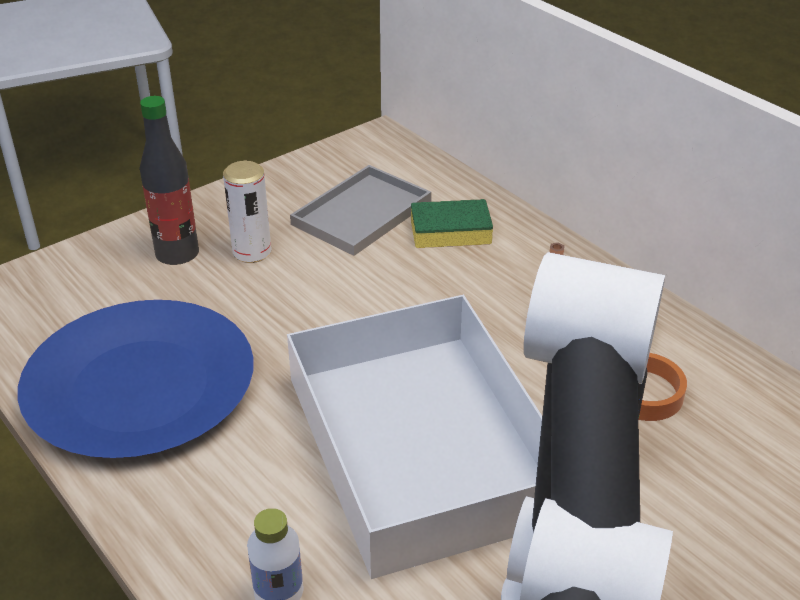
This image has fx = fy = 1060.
Give the depth of the sponge at [451, 223] relative to the camera. Round it.
The sponge at [451, 223] sits about 1.5 meters away.

What's nearer the camera in this picture, the tray at [359, 209] or the plate at [135, 378]?
The nearer one is the plate.

I need to know which is nearer the camera, the point at [322, 424] or the can at [247, 211].
The point at [322, 424], by the look of it.

Is the gap between the camera and the point at [157, 503] smaller than 2 meters?
Yes

How far away from the viewer does the point at [189, 331] sit? Round it.
Somewhere near 1.3 meters.

Estimate, in the real 3D scene, the distance from the plate at [135, 378] to the can at [247, 211]. Round it.
My estimate is 0.3 meters.

